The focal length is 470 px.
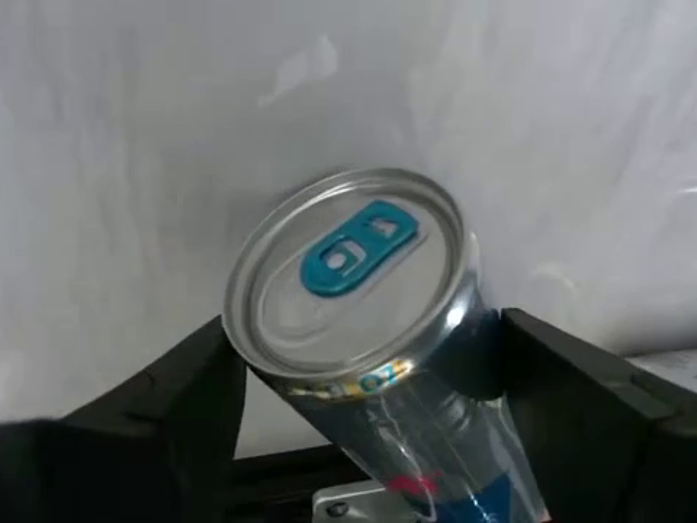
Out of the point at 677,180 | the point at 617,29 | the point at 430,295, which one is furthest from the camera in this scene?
the point at 677,180

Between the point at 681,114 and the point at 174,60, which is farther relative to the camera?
the point at 681,114

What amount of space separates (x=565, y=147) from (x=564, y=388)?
0.072 meters

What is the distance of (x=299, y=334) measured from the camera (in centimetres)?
8.4

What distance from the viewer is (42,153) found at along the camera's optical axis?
97 millimetres

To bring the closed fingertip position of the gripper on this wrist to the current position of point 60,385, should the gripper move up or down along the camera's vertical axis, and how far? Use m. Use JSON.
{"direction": "down", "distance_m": 0.022}

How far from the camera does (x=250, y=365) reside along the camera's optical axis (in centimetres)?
8.2

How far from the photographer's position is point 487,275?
15.2 cm

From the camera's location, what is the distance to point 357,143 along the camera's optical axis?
11.2 cm

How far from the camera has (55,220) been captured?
108mm

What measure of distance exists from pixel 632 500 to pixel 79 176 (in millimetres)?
118

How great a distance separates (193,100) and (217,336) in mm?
49

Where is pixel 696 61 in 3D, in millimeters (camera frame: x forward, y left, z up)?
(117, -85, 49)

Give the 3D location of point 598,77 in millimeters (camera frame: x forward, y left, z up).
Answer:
(114, -60, 44)

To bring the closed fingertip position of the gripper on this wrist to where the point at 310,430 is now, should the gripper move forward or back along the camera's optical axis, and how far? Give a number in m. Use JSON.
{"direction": "forward", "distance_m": 0.080}

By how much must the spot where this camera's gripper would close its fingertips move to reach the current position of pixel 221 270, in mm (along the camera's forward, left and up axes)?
(19, 40, 15)

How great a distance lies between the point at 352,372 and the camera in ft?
0.254

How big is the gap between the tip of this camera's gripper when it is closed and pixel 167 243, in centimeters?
5.7

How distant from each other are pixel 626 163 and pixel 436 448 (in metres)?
0.097

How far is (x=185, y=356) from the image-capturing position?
0.261ft

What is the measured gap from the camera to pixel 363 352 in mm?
78

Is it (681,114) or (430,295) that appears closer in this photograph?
(430,295)

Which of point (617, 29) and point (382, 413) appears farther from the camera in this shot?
point (617, 29)

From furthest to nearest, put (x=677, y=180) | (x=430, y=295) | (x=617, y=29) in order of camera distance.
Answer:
(x=677, y=180) → (x=617, y=29) → (x=430, y=295)

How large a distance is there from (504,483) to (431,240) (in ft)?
0.190

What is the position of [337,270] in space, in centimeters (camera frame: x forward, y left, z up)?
(8.9, 0.2, -0.2)

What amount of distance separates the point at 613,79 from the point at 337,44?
69mm
